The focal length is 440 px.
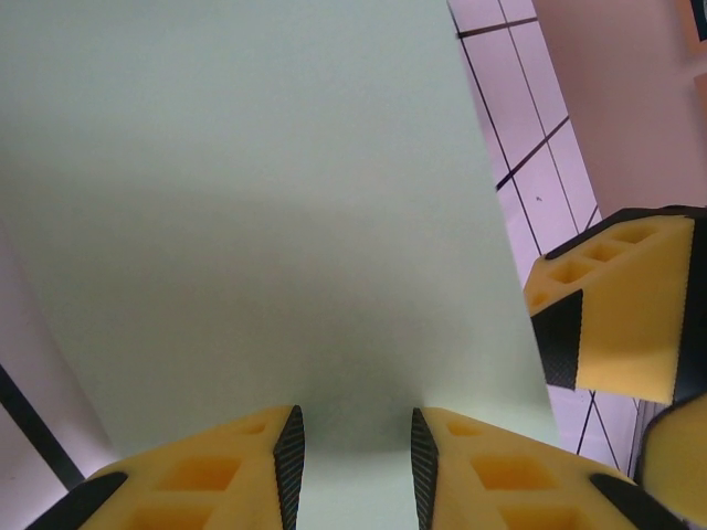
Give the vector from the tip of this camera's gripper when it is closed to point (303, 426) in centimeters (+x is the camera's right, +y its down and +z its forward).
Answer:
(-1.2, 0.0, 0.0)

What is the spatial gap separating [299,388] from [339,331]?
0.014 metres

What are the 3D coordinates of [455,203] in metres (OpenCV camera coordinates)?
(0.018, -0.011, 0.076)

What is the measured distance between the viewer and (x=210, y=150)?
0.071 m

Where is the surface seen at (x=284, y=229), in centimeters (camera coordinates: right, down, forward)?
(-1.1, -0.7, 7.5)

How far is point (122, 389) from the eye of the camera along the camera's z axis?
91 millimetres

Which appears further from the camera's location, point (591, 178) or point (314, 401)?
point (591, 178)

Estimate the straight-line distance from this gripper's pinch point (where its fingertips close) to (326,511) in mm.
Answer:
21

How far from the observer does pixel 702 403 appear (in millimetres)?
73

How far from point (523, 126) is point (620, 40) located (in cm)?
22.8

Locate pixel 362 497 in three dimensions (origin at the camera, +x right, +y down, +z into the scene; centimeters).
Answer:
(0.2, 4.9, 9.3)

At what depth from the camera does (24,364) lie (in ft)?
0.319

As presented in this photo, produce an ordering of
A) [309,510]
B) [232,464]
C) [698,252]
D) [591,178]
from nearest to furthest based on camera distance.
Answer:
[232,464] → [309,510] → [698,252] → [591,178]

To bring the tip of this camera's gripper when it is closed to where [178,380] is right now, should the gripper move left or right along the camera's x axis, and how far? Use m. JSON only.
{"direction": "left", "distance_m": 0.035}

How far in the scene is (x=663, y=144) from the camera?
18.93 inches

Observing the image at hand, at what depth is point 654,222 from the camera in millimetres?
127

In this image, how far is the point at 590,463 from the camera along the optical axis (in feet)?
0.217

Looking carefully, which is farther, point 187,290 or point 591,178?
point 591,178

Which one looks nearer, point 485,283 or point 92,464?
point 485,283

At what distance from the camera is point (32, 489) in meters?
0.095

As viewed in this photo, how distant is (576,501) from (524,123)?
0.343 metres

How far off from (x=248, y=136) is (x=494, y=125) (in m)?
0.272

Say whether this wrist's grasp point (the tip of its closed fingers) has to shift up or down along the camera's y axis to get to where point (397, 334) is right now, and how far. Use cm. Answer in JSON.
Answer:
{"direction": "up", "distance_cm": 2.2}

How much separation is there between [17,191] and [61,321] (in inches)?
1.18

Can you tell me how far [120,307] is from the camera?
8.2 centimetres

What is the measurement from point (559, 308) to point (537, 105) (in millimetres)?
323

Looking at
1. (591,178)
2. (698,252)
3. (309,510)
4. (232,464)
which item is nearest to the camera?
(232,464)
